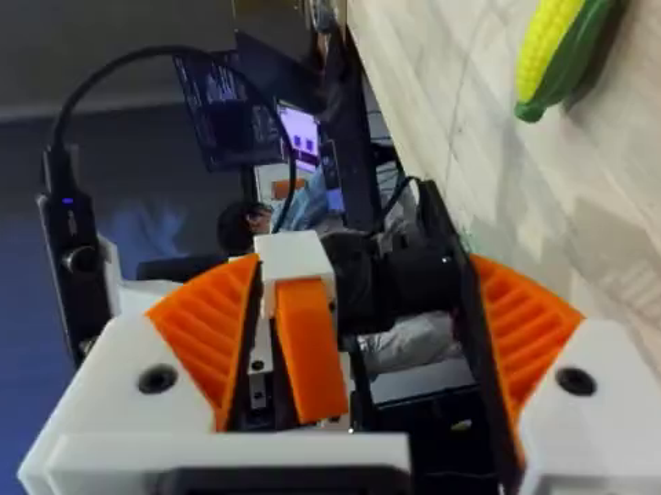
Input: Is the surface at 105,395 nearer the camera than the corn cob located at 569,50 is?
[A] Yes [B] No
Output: A
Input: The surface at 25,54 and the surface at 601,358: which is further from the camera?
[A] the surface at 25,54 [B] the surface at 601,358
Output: A
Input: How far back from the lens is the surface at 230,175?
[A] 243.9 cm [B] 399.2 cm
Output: A
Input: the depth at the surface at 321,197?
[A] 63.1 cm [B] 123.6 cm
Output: B
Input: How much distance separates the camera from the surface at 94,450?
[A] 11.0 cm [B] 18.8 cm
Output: A
